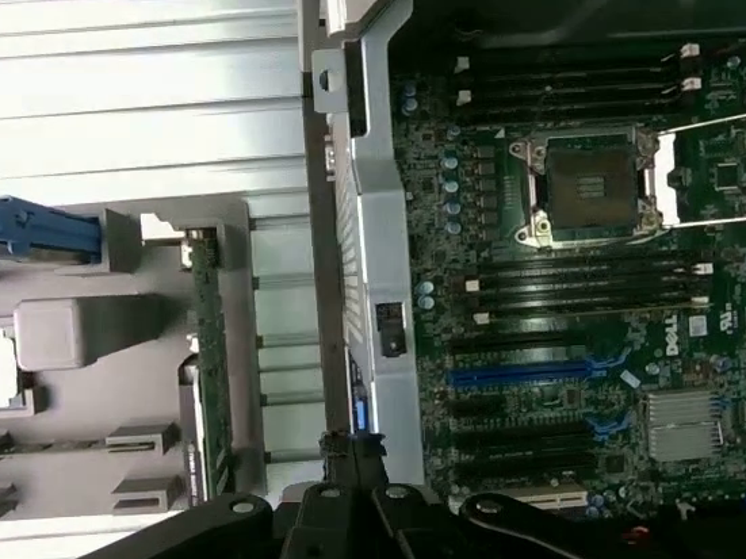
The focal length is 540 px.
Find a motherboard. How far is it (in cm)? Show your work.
Pixel: (582, 180)
Edges: (573, 48), (587, 516)
Span in pixels = √((587 − 573)² + (516 − 48)²) = 468 px
True span ≈ 30.0 cm
Distance = focal length × true span ÷ span in pixels = 540 × 30.0 ÷ 468 = 34.6 cm
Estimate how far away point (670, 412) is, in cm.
33.7
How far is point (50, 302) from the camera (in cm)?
21.3
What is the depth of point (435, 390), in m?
0.343
